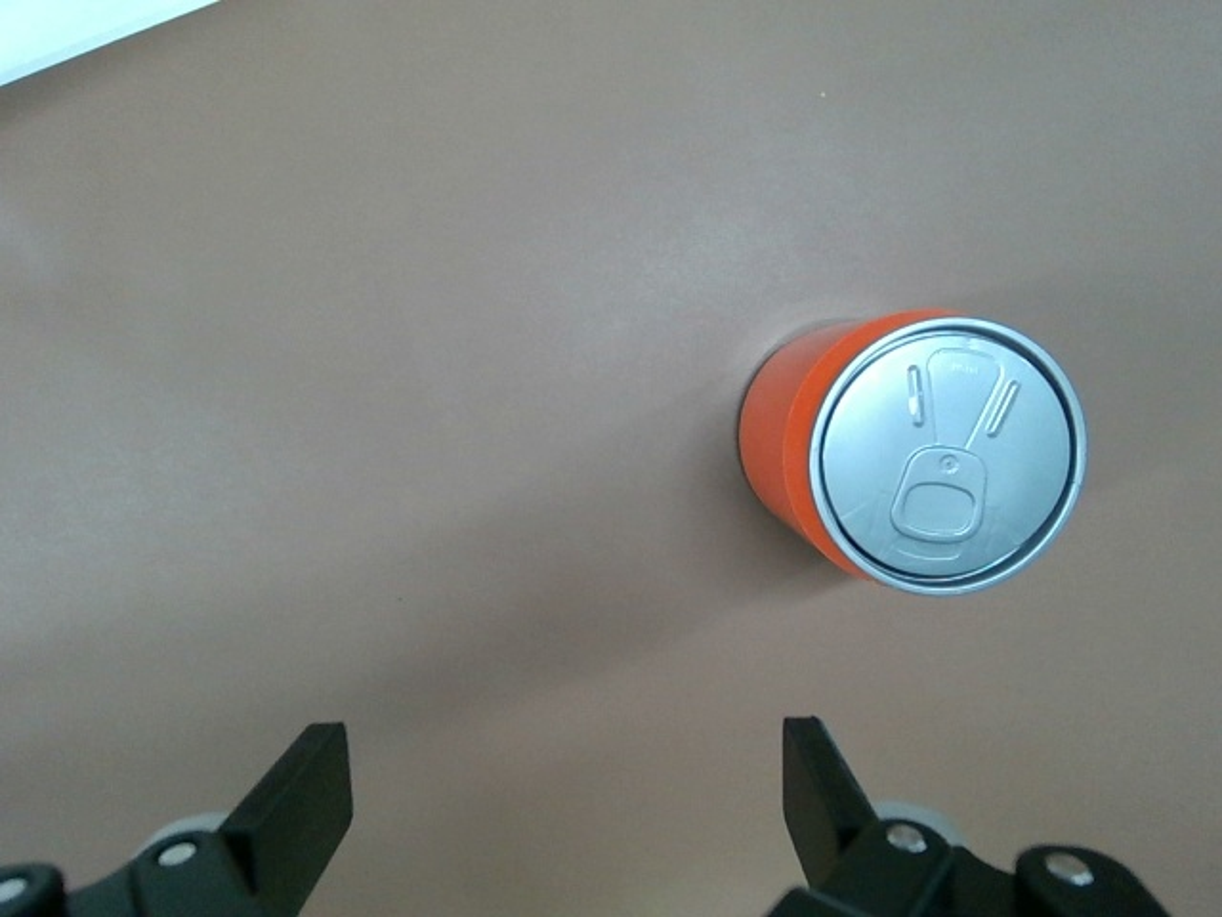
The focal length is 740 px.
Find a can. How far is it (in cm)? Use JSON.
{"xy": [913, 440], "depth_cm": 43.3}
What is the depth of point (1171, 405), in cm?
62.6
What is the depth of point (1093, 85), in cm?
59.3
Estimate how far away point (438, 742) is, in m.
0.67
